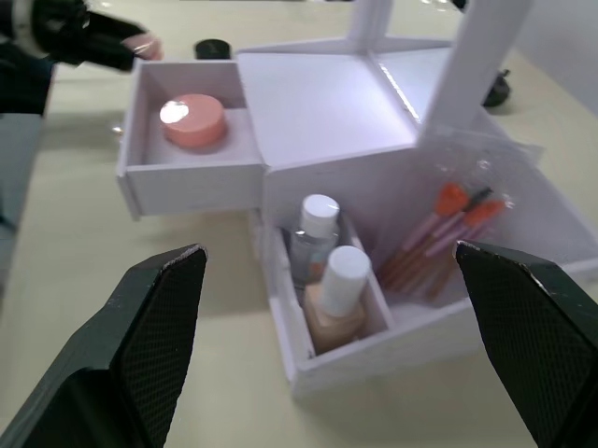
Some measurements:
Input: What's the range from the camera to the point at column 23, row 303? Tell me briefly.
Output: Looks like 28.9 cm.
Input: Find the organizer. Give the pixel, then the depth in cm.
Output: column 318, row 177, 25.4 cm
